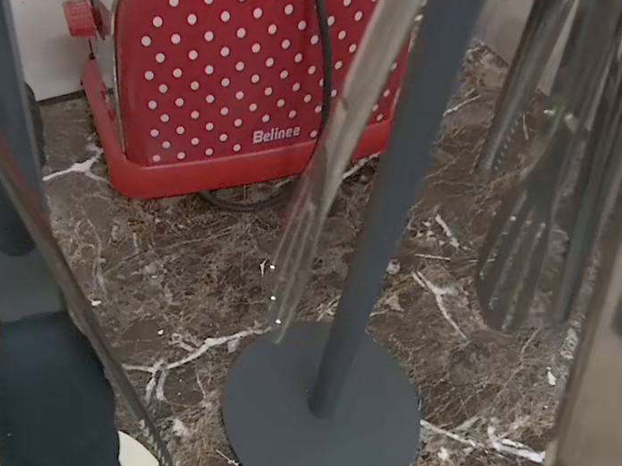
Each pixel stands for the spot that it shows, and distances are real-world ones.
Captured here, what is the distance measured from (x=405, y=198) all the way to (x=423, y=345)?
22.0 centimetres

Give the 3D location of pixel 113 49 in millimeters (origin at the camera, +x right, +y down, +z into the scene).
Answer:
(-143, -120, 445)

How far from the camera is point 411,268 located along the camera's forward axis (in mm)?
523

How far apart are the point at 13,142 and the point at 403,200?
0.600 feet

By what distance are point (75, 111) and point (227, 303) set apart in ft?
0.87

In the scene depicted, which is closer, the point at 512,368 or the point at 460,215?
the point at 512,368

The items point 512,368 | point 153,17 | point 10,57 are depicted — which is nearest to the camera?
point 10,57

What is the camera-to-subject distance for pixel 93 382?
157 mm

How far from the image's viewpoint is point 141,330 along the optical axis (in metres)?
0.44

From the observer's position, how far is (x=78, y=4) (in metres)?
0.49

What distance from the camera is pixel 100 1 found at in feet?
1.49

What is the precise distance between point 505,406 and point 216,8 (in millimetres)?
335

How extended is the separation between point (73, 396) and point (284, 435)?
10.35 inches

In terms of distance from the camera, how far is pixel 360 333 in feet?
1.12

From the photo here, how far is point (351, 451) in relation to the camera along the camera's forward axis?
396 mm

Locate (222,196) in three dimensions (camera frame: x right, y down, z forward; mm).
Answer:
(-81, -28, 548)

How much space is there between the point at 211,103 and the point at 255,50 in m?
0.05

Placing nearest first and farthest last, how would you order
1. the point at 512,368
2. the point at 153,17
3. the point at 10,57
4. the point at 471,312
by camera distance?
the point at 10,57 → the point at 153,17 → the point at 512,368 → the point at 471,312

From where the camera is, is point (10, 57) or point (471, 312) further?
point (471, 312)

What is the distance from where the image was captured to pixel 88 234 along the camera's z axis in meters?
0.50

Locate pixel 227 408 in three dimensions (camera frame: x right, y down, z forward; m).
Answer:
(-0.059, 0.115, 0.405)

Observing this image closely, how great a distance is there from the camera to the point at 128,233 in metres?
0.50
